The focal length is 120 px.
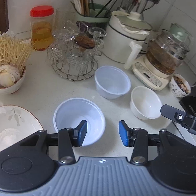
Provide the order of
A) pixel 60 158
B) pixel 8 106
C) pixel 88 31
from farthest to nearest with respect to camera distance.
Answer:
pixel 88 31, pixel 8 106, pixel 60 158

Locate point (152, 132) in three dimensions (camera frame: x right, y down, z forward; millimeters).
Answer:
(176, 113, 362)

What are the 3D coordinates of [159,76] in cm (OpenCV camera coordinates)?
(26.6, -9.3, 48.0)

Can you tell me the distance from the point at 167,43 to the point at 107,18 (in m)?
0.27

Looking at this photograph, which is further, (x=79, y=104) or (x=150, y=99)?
(x=150, y=99)

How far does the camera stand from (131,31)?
380 millimetres

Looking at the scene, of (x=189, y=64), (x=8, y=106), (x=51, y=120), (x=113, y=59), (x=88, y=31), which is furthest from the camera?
(x=189, y=64)

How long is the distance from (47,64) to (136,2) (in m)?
0.49

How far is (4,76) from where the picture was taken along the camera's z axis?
224mm

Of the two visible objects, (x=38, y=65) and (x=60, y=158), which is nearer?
(x=60, y=158)

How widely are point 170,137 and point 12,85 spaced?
1.072 feet

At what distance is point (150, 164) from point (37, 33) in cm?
49.6

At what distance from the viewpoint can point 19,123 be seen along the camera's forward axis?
24.1 centimetres

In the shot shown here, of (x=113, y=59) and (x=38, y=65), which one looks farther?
(x=113, y=59)

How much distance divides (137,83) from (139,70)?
0.05m

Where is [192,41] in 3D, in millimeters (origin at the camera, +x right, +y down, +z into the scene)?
(608, -364, 561)

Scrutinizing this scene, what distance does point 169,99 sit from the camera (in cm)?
47.9

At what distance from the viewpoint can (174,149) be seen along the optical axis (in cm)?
6.3

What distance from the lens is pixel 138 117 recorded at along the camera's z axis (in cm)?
36.7

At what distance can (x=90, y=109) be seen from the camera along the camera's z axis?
319 mm

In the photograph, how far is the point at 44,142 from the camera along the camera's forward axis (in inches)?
3.18

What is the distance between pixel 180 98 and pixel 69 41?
0.55m

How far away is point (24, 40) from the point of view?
44.2cm
